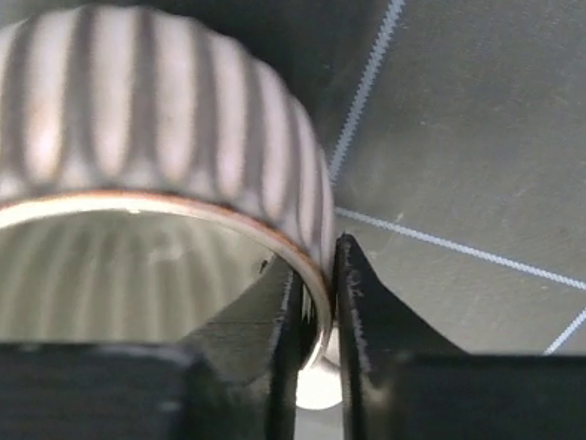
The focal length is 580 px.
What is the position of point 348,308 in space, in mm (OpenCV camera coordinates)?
(10, 15, 100)

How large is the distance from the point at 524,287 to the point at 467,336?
0.113ft

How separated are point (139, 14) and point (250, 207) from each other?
47 mm

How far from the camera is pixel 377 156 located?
17.8 cm

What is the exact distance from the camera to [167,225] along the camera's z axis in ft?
0.57

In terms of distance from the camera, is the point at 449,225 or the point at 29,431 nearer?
the point at 29,431

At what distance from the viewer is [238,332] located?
89mm

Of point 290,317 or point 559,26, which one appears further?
point 559,26

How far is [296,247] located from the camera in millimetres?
112

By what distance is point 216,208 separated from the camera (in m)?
0.10

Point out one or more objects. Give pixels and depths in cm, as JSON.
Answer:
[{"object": "striped cup", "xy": [107, 109], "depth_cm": 10.1}]

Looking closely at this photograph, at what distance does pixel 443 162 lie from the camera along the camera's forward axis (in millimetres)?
175

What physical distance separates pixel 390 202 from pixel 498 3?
2.84 inches

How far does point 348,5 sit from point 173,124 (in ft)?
0.23

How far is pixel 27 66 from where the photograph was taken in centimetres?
10.5

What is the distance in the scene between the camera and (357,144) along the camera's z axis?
0.18 meters

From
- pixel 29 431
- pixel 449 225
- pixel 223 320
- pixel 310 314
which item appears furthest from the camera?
pixel 449 225

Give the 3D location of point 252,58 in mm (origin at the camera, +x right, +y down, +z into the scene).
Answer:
(-9, -35, 123)
